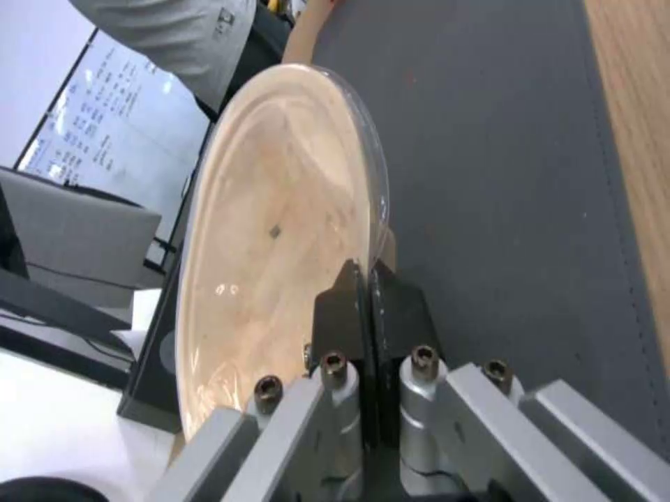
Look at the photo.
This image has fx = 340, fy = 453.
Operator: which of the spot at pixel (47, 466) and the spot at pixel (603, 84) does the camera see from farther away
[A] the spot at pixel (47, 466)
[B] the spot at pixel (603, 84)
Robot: A
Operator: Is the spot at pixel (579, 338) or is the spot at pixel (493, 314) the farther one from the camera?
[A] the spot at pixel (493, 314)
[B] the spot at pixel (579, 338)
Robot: A
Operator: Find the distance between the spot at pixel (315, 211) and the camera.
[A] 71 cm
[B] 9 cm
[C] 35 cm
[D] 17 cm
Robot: D
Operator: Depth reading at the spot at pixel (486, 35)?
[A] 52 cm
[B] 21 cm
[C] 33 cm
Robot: B
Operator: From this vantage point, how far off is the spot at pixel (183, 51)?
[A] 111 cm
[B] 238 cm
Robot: A
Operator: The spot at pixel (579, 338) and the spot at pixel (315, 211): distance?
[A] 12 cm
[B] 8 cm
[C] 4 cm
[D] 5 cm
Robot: A
